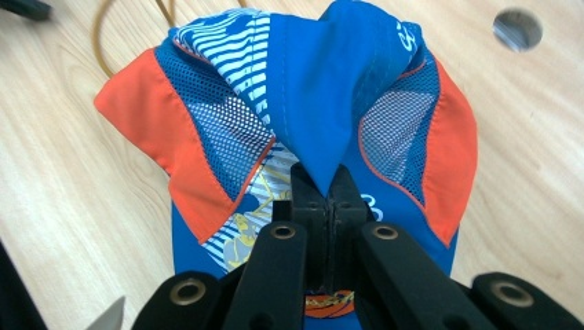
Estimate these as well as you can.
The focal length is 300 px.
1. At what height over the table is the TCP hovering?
6.0 inches
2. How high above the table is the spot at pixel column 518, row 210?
0.0 inches
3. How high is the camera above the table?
10.4 inches
